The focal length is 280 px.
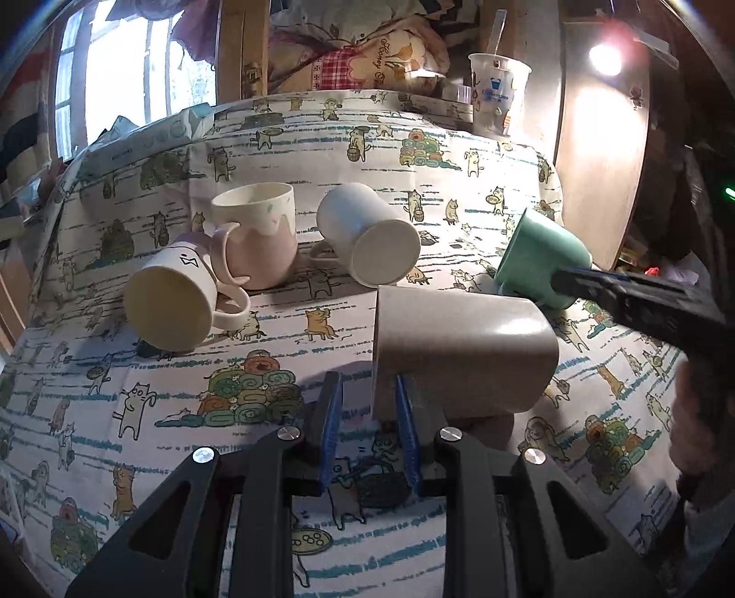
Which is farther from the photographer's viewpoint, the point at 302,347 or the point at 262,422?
the point at 302,347

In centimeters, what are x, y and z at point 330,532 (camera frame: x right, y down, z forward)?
(-1.8, 11.5, 11.0)

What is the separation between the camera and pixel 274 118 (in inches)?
14.62

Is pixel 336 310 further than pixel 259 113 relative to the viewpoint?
No

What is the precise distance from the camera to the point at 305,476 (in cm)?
6.5

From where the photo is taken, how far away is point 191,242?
213 millimetres

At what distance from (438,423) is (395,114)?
1.677 feet

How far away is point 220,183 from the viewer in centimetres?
32.6

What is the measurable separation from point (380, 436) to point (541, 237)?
22.2 centimetres

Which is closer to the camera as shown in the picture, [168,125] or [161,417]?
[161,417]

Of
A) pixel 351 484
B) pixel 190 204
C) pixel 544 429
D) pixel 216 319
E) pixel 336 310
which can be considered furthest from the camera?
pixel 190 204

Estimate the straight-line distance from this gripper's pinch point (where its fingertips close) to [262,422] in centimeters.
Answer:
7.9

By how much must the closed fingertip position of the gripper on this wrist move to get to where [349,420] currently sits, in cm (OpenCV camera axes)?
(-1.0, 3.4, 3.3)

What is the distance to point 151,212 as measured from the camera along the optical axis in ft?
1.003

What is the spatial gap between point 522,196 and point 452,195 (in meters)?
0.159

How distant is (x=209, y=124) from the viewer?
0.332 m

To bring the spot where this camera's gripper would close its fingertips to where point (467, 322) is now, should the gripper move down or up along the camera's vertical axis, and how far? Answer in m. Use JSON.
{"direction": "up", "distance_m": 0.028}

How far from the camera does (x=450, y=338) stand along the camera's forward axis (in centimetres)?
12.5

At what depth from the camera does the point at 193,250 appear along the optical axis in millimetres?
199

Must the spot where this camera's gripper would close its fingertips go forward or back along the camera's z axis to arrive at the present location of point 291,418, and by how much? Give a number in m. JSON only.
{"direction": "forward", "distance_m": 0.032}

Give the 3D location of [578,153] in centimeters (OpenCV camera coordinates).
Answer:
(39.5, -28.7, 35.7)

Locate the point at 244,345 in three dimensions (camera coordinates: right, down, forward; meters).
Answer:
(-0.096, 0.030, 0.208)

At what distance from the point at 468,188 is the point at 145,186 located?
0.506 metres

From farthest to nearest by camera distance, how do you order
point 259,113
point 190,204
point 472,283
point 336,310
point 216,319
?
point 259,113
point 190,204
point 472,283
point 336,310
point 216,319

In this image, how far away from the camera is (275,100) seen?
0.391m

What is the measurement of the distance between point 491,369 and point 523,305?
1.94 inches

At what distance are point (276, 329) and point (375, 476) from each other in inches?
5.53
